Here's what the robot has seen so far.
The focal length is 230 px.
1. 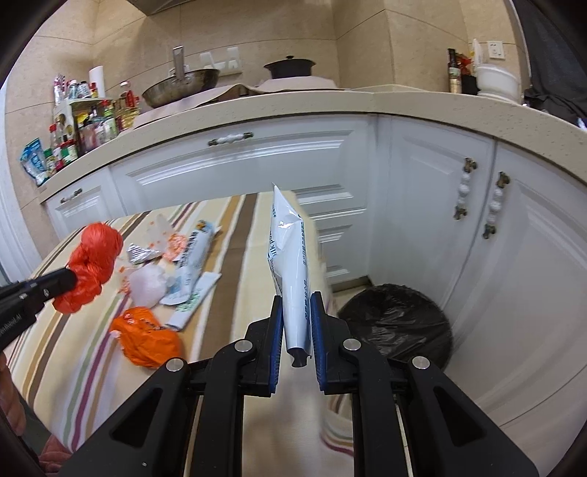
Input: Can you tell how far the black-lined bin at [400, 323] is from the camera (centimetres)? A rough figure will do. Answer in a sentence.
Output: From the viewpoint of this photo, the black-lined bin at [400, 323] is 48 centimetres away.
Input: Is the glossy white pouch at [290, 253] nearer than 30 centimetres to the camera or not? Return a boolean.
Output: True
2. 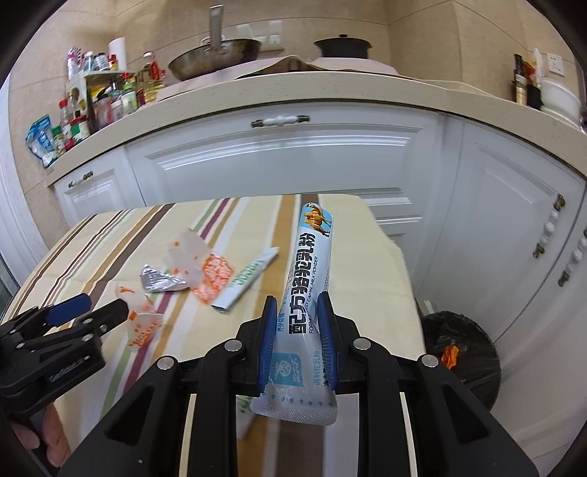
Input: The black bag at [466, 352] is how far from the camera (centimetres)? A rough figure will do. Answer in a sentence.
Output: The estimated depth of the black bag at [466, 352] from the camera is 35 centimetres.
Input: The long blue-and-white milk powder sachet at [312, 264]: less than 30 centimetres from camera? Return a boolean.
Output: True
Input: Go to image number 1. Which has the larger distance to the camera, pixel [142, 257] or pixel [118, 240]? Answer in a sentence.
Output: Seen from the camera, of pixel [142, 257] and pixel [118, 240] the further one is pixel [142, 257].
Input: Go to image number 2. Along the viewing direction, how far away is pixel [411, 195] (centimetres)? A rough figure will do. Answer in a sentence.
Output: From where the picture was taken, pixel [411, 195] is about 55 centimetres away.
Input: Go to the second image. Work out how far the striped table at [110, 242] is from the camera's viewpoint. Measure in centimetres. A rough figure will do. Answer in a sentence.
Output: The picture puts the striped table at [110, 242] at a depth of 31 centimetres.
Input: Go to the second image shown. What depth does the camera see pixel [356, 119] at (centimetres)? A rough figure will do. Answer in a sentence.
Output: The depth of pixel [356, 119] is 42 centimetres.
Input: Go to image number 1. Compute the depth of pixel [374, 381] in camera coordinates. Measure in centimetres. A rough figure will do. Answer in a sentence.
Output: The distance from the camera to pixel [374, 381] is 6 centimetres.
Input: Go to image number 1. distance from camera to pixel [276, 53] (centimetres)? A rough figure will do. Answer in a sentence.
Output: Pixel [276, 53] sits 79 centimetres from the camera.
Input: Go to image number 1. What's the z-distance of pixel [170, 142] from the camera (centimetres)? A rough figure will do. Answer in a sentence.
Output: The scene depth at pixel [170, 142] is 48 centimetres.
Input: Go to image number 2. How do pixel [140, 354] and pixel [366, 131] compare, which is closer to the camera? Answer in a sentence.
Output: Of the two, pixel [140, 354] and pixel [366, 131], the one nearest the camera is pixel [140, 354].
